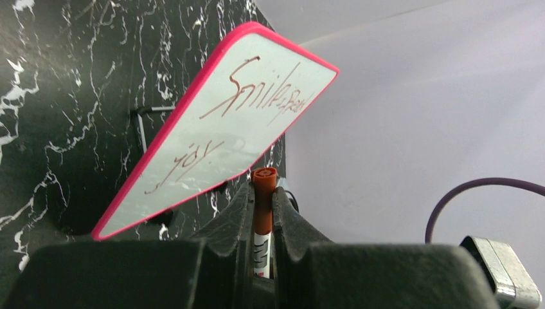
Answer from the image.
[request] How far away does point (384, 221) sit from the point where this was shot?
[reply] 78.5cm
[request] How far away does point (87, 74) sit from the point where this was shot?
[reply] 32.3cm
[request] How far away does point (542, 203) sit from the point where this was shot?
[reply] 64.5cm
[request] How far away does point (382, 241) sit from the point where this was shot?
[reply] 78.0cm
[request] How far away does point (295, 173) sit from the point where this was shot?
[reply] 92.0cm
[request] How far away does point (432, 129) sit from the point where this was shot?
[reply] 76.7cm
